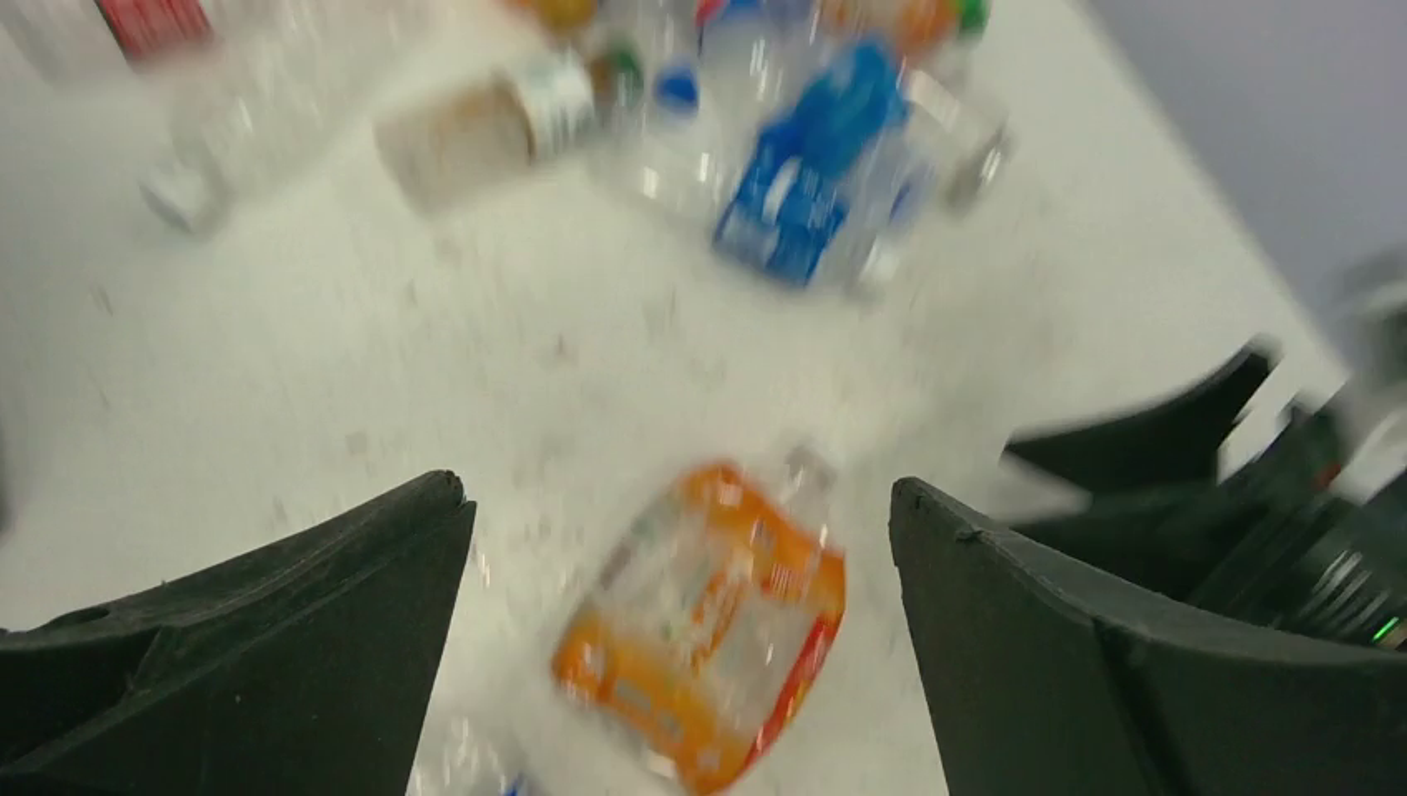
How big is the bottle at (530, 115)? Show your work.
Actual size: about 17.0 cm
Opposite edges: (394, 173), (641, 69)
Size in pixels = sqrt((641 - 394)^2 + (173 - 69)^2) = 268 px
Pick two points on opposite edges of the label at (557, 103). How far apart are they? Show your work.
Actual size: about 4.5 cm
Opposite edges: (525, 114), (592, 92)
Size in pixels = sqrt((592 - 525)^2 + (114 - 92)^2) = 71 px
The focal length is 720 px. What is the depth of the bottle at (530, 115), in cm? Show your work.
Distance from the camera = focal length * actual size / size in pixels = 720 * 17.0 / 268 = 45.7 cm
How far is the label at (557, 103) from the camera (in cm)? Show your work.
Distance from the camera = focal length * actual size / size in pixels = 720 * 4.5 / 71 = 45.6 cm
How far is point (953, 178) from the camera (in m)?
0.51
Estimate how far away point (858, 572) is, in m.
0.44
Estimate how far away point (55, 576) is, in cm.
34.1
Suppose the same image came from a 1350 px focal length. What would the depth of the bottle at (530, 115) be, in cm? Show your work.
Distance from the camera = focal length * actual size / size in pixels = 1350 * 17.0 / 268 = 85.6 cm
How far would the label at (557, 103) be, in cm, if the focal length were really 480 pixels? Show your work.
Distance from the camera = focal length * actual size / size in pixels = 480 * 4.5 / 71 = 30.4 cm
